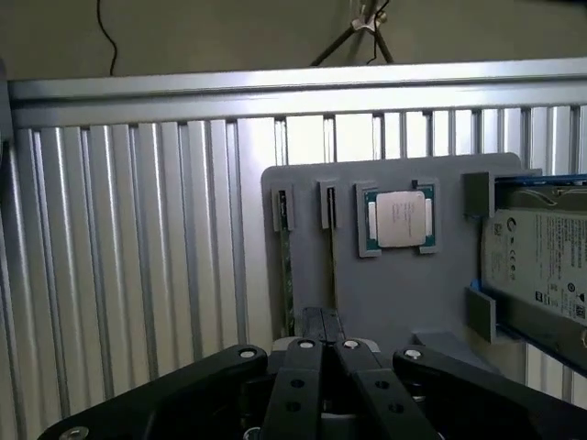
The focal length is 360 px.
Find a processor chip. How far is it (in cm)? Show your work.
Pixel: (402, 208)
Opposite edges: (401, 192), (401, 247)
Apparent size = 247 - 192 = 55 px
Physical size ≈ 4.2 cm
Distance from the camera = focal length × physical size / apparent size = 360 × 4.2 / 55 = 27.5 cm
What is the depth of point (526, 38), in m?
1.05
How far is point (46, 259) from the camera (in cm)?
30.3
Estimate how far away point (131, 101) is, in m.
0.29
